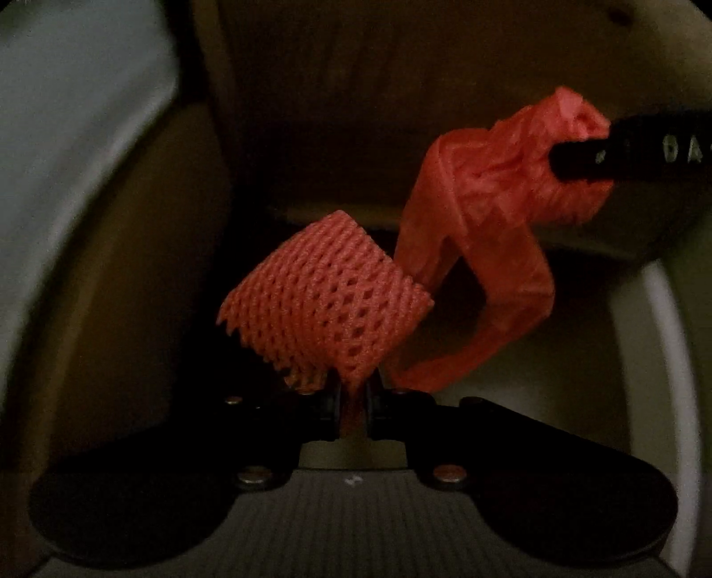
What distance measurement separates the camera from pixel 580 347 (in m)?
0.32

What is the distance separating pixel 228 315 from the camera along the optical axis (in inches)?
5.94

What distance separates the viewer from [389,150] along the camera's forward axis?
243mm

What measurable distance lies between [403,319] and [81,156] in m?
0.16

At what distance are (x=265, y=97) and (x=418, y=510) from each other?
257 millimetres

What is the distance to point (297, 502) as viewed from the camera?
0.05m

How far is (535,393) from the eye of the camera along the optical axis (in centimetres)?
30.1

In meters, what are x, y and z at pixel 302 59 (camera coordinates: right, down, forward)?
(-0.031, -0.167, 0.180)

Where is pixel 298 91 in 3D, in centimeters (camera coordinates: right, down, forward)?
(-3.5, -15.3, 20.3)

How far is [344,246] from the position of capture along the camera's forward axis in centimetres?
14.6

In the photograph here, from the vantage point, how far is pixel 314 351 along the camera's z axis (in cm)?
13.3

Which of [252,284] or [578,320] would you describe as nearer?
[252,284]

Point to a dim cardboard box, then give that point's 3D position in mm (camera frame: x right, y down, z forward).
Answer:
(338, 111), at (-6, -142, 217)

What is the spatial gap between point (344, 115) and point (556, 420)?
0.35 metres

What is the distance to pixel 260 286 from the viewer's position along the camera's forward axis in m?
0.15

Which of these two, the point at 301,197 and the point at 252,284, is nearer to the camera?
the point at 252,284

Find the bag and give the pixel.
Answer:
[494, 222]

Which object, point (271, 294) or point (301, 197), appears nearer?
point (271, 294)

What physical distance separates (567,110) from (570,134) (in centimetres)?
1.8

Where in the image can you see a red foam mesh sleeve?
(325, 303)
